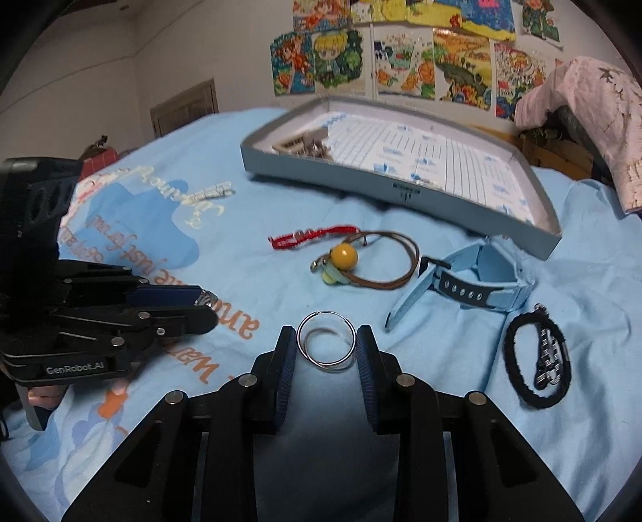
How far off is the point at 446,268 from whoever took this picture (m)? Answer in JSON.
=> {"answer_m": 0.143}
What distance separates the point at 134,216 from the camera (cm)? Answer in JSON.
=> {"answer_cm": 21.1}
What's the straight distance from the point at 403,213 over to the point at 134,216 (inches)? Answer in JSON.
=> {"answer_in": 11.1}
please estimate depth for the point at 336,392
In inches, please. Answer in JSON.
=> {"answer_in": 4.4}
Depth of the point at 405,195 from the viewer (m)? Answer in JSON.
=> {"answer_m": 0.195}
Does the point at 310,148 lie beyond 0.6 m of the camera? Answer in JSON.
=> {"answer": false}
